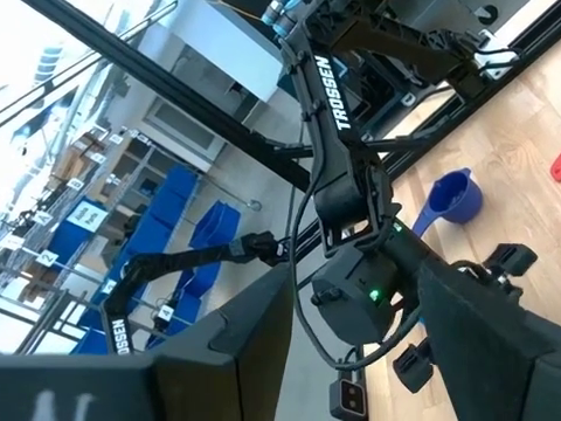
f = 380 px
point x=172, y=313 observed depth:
339.0 cm
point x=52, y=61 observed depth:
442.4 cm
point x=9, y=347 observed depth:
309.1 cm
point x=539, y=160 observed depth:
48.8 cm
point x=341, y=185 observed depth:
36.4 cm
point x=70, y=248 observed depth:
305.6 cm
